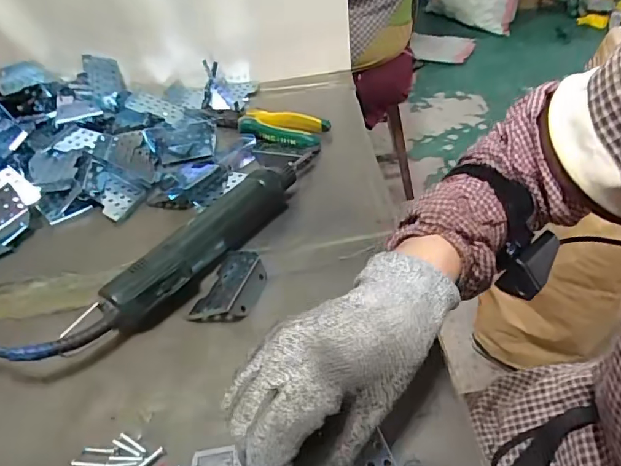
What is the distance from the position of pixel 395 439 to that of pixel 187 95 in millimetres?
537

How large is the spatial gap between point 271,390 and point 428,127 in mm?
1790

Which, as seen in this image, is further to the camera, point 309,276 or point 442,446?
point 309,276

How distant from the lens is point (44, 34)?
61.6 cm

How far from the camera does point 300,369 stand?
0.708ft

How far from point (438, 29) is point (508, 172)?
7.481ft

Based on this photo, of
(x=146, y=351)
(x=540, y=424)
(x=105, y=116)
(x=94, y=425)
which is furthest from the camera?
(x=105, y=116)

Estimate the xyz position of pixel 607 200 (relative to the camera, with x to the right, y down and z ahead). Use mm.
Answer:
(213, -24, 330)

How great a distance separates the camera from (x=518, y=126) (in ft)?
1.209

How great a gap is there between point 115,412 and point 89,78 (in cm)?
47.4

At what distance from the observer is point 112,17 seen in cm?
60.1

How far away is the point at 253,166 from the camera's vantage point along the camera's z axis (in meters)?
0.535

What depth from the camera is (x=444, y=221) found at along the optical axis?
0.311 meters

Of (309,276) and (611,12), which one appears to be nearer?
(309,276)

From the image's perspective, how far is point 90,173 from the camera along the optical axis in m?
0.514

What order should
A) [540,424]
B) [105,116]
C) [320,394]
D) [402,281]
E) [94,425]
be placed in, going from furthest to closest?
[105,116], [540,424], [94,425], [402,281], [320,394]

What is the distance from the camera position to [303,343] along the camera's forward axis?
22.6cm

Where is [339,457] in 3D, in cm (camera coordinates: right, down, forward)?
(1.5, 11.4, 23.8)

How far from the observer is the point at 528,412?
46.6 centimetres

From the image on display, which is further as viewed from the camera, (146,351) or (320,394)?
(146,351)

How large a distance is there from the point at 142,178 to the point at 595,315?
0.859 meters

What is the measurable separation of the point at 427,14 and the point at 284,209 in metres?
2.361

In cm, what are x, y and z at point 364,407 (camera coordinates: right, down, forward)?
(2.8, 8.9, 23.9)
